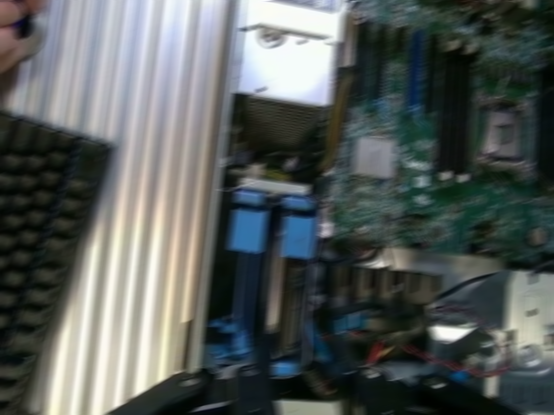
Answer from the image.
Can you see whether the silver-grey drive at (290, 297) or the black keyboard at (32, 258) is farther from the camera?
The black keyboard.
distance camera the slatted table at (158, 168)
377 mm.
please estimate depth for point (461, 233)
388 mm.
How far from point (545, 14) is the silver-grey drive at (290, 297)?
465 mm.
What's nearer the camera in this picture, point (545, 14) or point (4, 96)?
Point (4, 96).
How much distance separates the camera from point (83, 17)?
374 mm.
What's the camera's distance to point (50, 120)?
362 mm.
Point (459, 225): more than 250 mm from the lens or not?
Yes.
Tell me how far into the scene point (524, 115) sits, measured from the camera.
406 mm.
